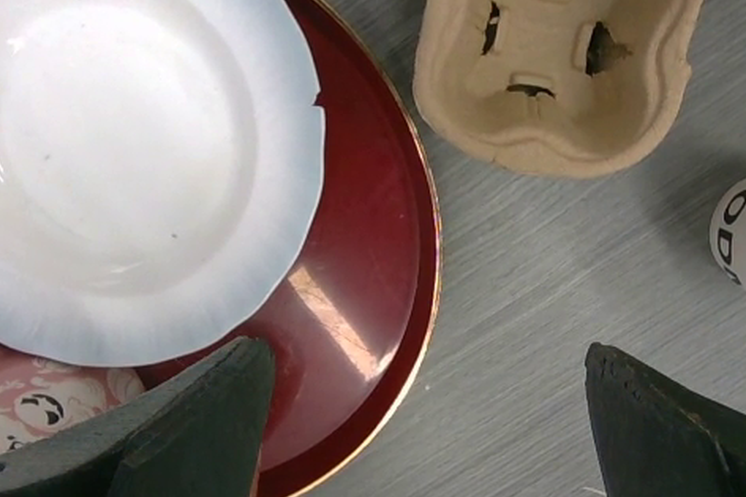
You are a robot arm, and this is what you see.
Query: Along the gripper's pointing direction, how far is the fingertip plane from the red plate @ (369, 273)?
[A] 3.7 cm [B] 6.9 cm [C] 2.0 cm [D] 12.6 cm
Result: D
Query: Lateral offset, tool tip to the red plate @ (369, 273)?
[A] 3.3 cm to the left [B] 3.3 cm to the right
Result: A
